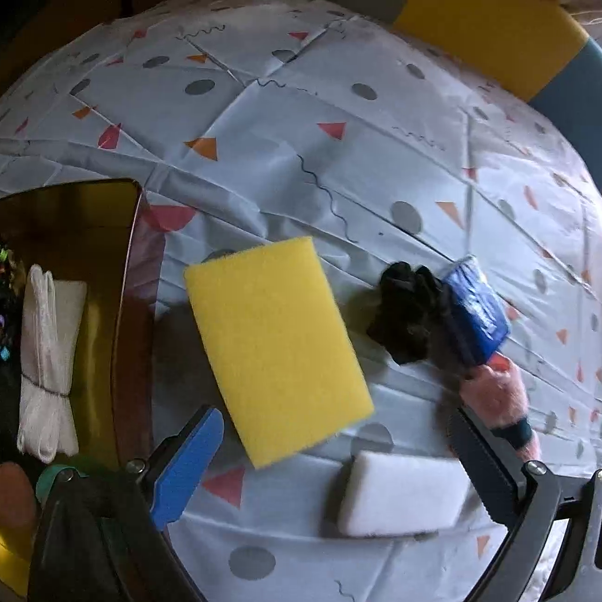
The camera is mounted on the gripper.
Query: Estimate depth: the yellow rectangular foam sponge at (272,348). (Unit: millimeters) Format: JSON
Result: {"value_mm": 129}
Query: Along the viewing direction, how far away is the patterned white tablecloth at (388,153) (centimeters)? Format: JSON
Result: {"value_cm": 22.3}
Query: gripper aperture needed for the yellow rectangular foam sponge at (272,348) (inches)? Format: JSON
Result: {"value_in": 2.7}
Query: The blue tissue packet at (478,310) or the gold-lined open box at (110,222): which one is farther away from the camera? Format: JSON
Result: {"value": "blue tissue packet"}
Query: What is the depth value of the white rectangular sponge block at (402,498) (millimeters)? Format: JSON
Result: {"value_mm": 154}
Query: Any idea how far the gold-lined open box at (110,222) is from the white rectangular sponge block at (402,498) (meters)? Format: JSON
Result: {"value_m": 0.246}
